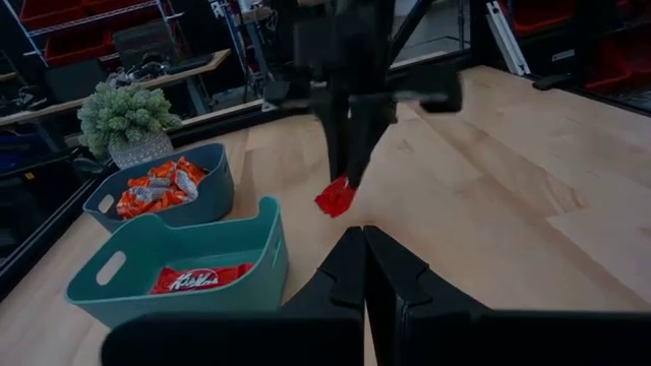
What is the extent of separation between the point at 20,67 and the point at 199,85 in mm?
1832

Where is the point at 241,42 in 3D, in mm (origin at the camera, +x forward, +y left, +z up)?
(3037, 800, 1335)

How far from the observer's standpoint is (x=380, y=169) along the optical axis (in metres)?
0.395

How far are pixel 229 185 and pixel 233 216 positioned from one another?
0.123 feet

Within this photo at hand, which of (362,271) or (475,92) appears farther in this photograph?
(475,92)

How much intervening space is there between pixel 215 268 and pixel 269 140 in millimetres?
311

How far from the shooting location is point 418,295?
2.47 inches

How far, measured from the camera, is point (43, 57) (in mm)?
2816

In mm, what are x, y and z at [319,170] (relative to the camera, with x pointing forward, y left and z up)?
(427, 10, 21)

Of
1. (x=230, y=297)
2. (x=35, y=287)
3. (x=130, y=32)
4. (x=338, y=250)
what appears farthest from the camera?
(x=130, y=32)

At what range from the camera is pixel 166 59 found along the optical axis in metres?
2.313

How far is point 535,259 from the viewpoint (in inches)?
9.32

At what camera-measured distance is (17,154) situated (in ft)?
7.802

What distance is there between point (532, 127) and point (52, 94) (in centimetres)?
277.1

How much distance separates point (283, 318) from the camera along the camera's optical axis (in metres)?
0.035

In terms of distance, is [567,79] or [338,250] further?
[567,79]

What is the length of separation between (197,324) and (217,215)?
36.0 cm

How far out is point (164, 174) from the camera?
1.311 ft

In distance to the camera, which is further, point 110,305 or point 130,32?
point 130,32

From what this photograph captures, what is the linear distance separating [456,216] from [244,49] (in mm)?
3241

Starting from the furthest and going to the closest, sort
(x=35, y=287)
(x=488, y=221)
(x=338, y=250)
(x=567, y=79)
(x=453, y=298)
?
1. (x=567, y=79)
2. (x=35, y=287)
3. (x=488, y=221)
4. (x=338, y=250)
5. (x=453, y=298)

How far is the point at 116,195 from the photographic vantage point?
403 mm

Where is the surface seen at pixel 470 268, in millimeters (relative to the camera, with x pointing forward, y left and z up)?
(243, -106, -61)
